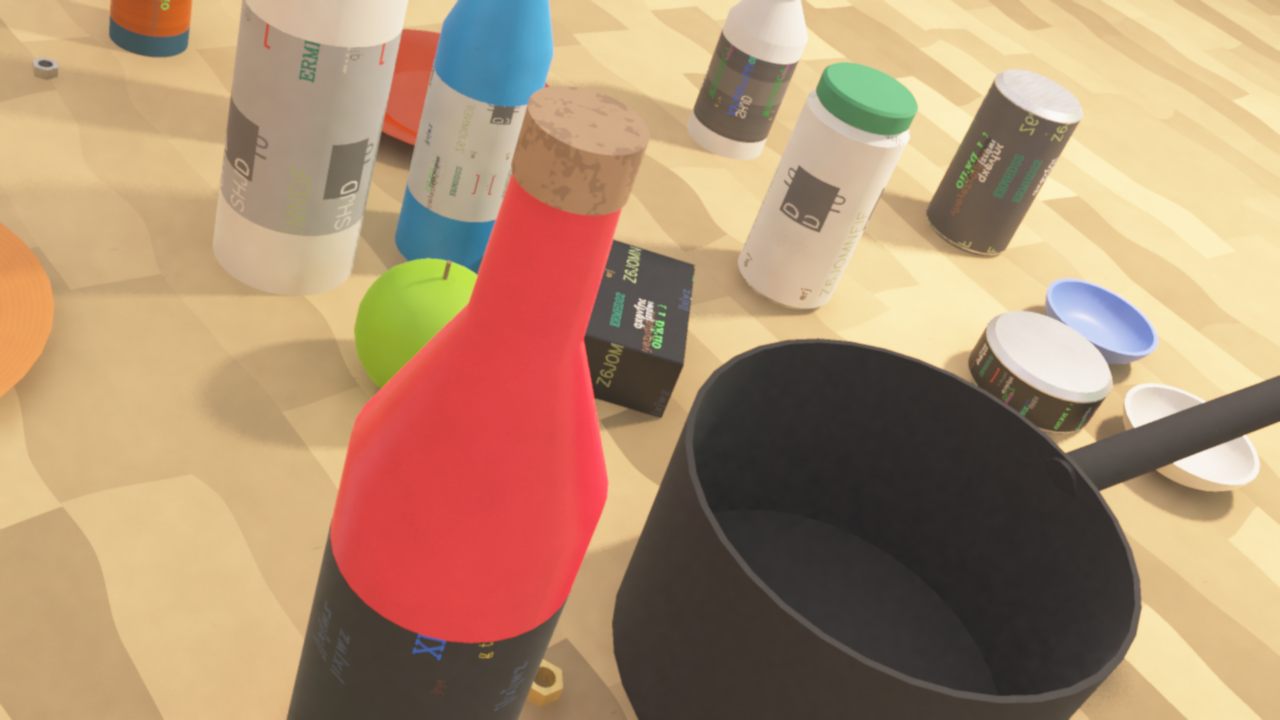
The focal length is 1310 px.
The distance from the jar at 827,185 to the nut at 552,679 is 35.5 cm.
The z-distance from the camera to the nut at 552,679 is 55.4 cm.
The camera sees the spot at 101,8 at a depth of 86.1 cm.
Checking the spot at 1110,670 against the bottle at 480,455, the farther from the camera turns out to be the spot at 1110,670.
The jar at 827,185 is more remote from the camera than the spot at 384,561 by 41.2 cm.
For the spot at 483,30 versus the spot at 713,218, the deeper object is the spot at 713,218.
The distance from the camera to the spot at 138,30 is 82.2 cm.
